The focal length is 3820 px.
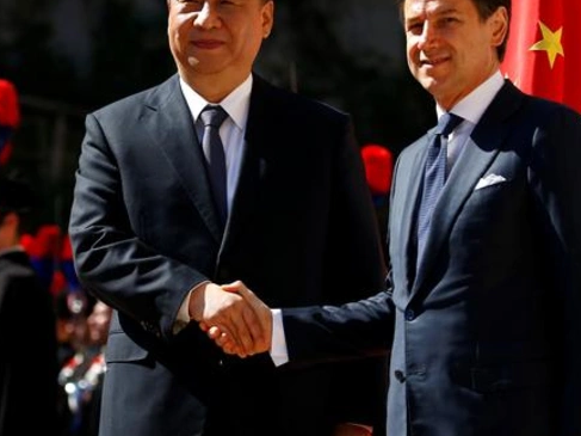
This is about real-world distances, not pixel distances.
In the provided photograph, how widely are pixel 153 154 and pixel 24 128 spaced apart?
870 inches

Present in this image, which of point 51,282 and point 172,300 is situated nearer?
point 172,300

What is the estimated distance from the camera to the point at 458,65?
7.17 metres

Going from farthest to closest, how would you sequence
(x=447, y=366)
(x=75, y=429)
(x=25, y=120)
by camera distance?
1. (x=25, y=120)
2. (x=75, y=429)
3. (x=447, y=366)

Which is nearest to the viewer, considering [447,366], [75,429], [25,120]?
[447,366]

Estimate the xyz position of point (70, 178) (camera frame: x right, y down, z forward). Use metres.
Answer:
(-1.71, -0.31, 29.78)

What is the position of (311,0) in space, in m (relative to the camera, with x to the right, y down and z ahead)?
(0.16, -1.66, 29.13)

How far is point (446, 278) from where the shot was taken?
22.6 feet

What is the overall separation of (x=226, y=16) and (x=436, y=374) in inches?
41.9

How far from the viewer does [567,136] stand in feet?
22.8

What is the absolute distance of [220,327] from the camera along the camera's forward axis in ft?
22.9

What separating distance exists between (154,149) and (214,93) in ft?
0.69

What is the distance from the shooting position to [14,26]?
1163 inches

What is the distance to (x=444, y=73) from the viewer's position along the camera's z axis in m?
7.20

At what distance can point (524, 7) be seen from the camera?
9.50m

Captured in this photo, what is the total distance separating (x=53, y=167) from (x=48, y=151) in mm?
150

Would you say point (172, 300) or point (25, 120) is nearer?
point (172, 300)

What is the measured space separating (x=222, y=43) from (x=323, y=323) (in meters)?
0.69

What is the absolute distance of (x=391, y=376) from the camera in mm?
7151

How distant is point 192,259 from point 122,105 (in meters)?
0.59

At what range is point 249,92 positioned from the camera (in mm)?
7744

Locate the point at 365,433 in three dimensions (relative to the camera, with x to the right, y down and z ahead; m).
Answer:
(0.15, 0.42, 7.51)

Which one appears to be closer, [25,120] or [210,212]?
[210,212]
